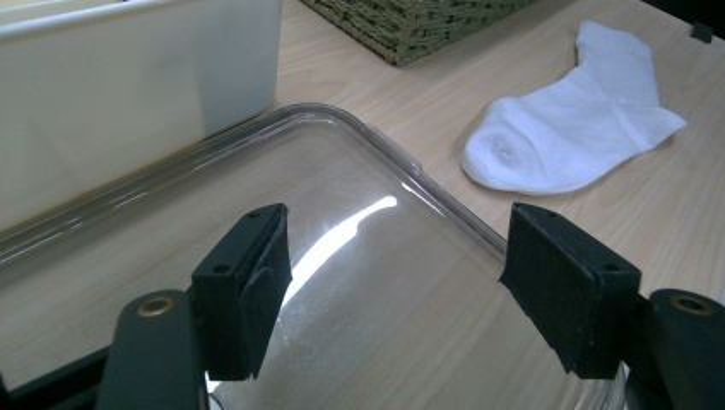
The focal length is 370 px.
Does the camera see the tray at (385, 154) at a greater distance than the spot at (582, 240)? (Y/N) Y.
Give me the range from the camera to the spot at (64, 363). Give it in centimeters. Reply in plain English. The depth of the spot at (64, 363) is 12.2 cm.
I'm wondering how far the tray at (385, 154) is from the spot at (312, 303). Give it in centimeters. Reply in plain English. A string stretched from the spot at (312, 303) to the tray at (385, 154) would measure 9.5 cm.
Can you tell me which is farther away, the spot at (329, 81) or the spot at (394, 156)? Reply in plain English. When the spot at (329, 81) and the spot at (394, 156) are compared by camera distance, the farther is the spot at (329, 81).
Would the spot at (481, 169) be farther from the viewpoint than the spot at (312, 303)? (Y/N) Y.
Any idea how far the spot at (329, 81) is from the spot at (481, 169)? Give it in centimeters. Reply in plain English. The distance of the spot at (329, 81) from the spot at (481, 169) is about 11.2 cm.
